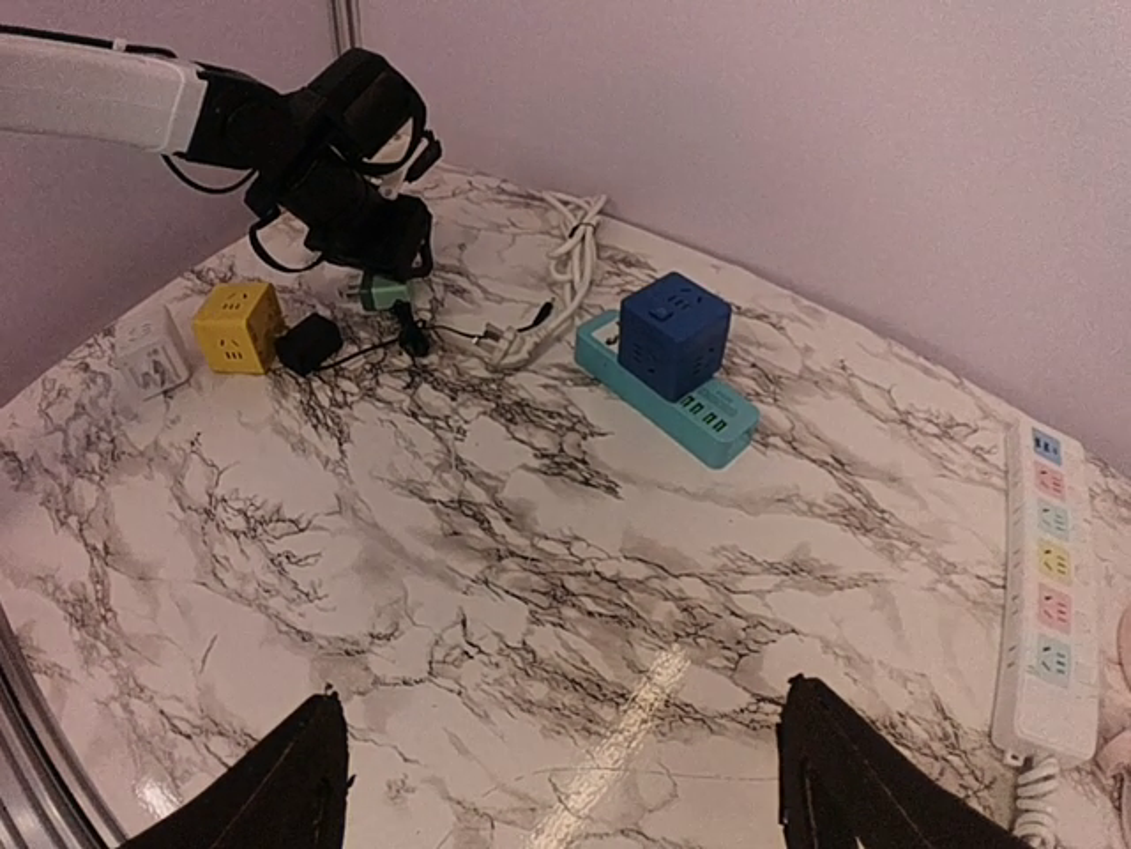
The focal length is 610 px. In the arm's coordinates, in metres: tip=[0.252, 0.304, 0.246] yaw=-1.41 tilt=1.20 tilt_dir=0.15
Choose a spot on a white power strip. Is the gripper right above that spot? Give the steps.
White power strip: at (1047, 593)
Spot straight below the gripper: (547, 832)
Offset right in the picture: about 0.354 m
Offset up in the picture: about 0.099 m
Picture right, in the arm's axes = (cos(yaw), sin(yaw)) = (cos(-1.41), sin(-1.41)) = (0.160, -0.987)
Picture up, in the arm's axes = (-sin(yaw), cos(yaw)) = (0.987, 0.160)
Move = offset right * picture right + offset up * picture up = 0.354 * (0.160, -0.987) + 0.099 * (0.987, 0.160) = (0.154, -0.334) m
Goal = tip + move = (0.252, 0.304) + (0.154, -0.334) = (0.406, -0.030) m
Distance to move = sqrt(0.154^2 + (-0.334)^2) = 0.368 m
Lined up (within 0.02 m)? 0.368 >= 0.02, so no
